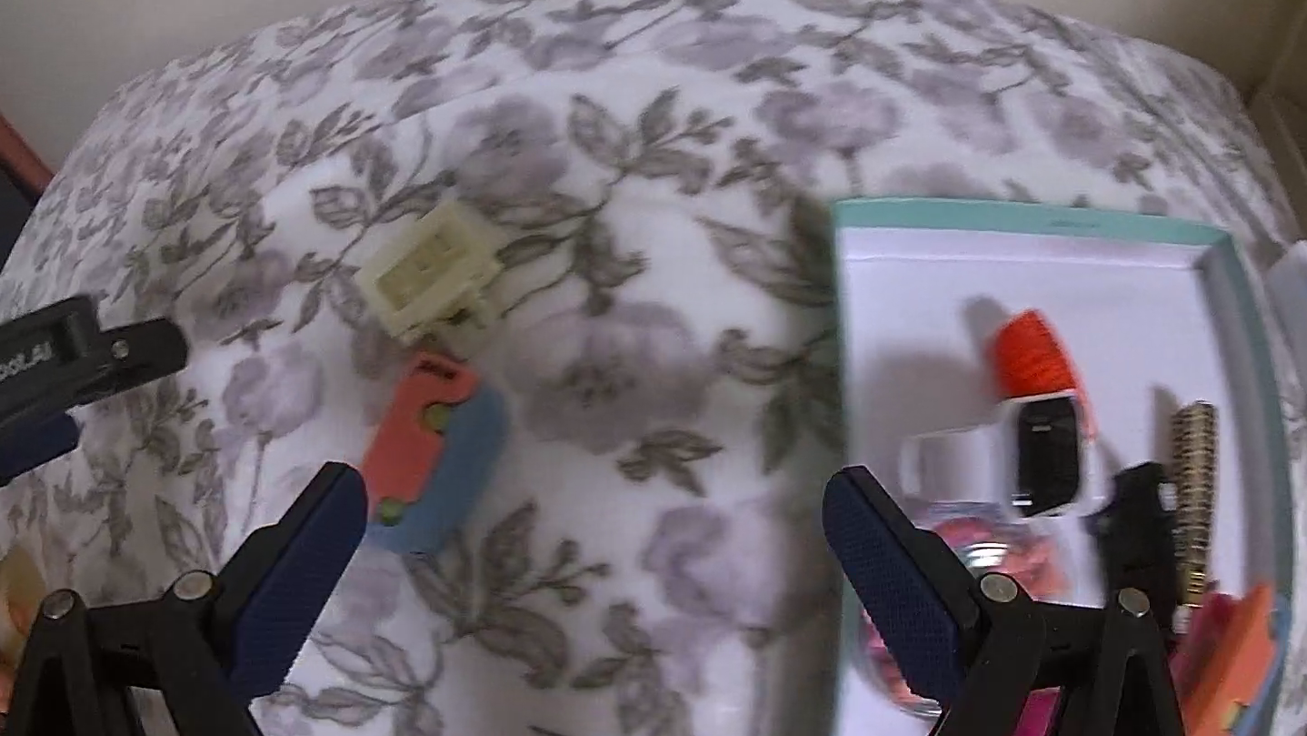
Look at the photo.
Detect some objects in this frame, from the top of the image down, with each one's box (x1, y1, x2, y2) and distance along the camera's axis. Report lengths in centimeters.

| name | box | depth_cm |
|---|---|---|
| cream plastic connector | [354, 200, 502, 357] | 20.8 |
| orange plastic object | [993, 309, 1095, 438] | 14.6 |
| orange plastic object | [359, 350, 479, 519] | 18.2 |
| white smartwatch | [900, 391, 1085, 518] | 10.8 |
| clear round container | [859, 505, 1073, 718] | 12.0 |

